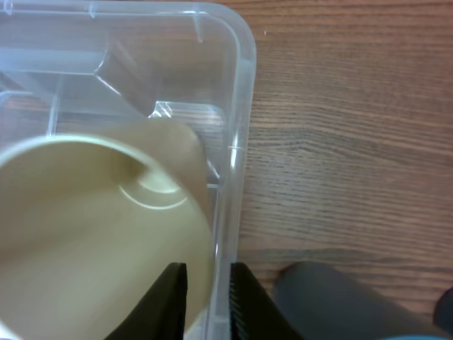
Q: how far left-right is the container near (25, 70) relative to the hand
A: 5.0in left
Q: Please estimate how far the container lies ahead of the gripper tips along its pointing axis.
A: 6.1in
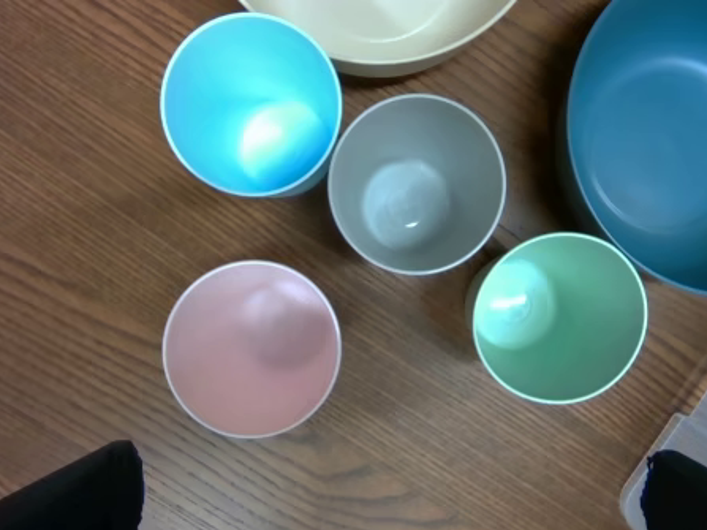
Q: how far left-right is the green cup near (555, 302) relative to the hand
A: 3.7in right
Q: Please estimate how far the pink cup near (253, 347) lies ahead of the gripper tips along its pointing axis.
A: 7.0in
